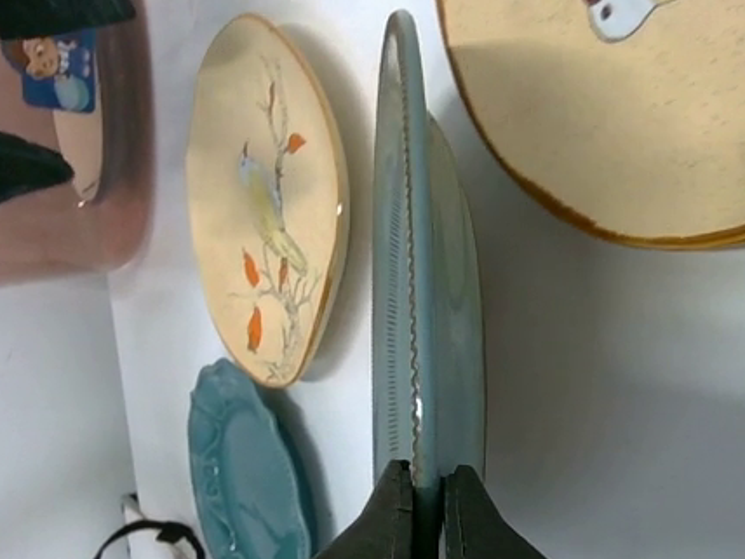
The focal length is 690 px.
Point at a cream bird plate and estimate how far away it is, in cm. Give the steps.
Position in the image: (265, 159)
Endpoints: (267, 21), (267, 383)
Apparent size = 383 - 21 = 362 px
Physical size ≈ 19.6 cm
Distance from the camera = focal length × physical size / apparent size = 690 × 19.6 / 362 = 37.4 cm
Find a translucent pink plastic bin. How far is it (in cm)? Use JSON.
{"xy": [60, 230], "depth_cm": 56.7}
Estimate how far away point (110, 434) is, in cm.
89.7
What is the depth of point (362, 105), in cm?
32.7
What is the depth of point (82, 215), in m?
0.57
